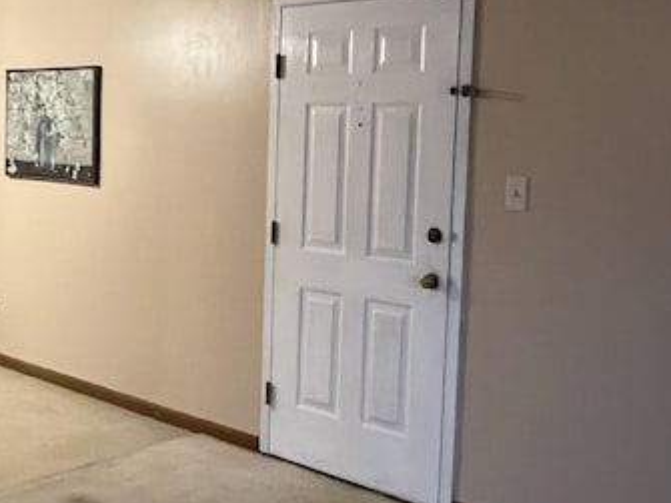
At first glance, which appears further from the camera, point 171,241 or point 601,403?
point 171,241

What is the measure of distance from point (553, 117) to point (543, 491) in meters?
1.30

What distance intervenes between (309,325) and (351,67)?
1.10m

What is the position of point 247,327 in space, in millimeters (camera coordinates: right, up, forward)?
(-400, -341, 4178)

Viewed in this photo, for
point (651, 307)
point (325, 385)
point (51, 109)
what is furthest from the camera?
point (51, 109)

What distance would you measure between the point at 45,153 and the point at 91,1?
35.3 inches

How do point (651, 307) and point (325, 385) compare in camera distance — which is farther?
point (325, 385)

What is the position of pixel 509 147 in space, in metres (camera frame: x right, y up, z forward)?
(0.61, 0.37, 3.32)

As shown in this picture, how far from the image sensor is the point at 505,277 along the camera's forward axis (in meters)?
3.38

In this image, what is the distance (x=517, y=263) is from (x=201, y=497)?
150 cm

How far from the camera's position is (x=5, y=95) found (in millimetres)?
5176

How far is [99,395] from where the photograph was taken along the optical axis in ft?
16.0

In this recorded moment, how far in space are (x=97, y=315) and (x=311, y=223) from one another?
1.56 m

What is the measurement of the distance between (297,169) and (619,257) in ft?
4.52

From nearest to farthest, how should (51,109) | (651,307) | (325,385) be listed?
(651,307) < (325,385) < (51,109)

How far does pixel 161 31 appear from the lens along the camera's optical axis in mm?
4346

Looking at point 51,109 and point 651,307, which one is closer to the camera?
point 651,307

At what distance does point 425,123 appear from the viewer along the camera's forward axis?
3494 millimetres

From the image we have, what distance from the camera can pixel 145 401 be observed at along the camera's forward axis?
4.64 metres

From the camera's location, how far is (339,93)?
371cm

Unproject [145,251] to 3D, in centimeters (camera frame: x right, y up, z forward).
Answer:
(-95, 0, 456)

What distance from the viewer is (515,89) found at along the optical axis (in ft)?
10.8

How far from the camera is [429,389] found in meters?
3.61
